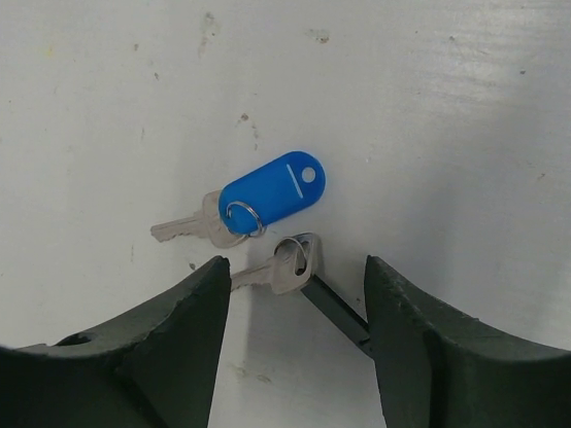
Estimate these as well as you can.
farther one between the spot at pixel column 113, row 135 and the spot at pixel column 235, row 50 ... The spot at pixel column 113, row 135.
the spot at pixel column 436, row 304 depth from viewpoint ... 4 inches.
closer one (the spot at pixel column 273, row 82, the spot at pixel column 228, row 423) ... The spot at pixel column 273, row 82.
